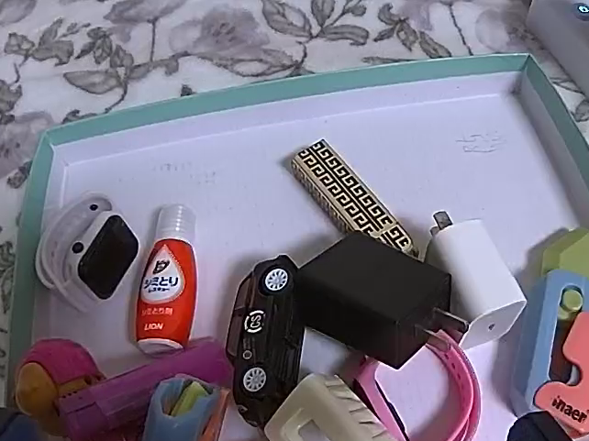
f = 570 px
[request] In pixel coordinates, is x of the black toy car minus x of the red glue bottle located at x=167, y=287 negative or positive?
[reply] positive
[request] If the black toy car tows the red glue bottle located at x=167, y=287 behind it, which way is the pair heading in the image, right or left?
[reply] right
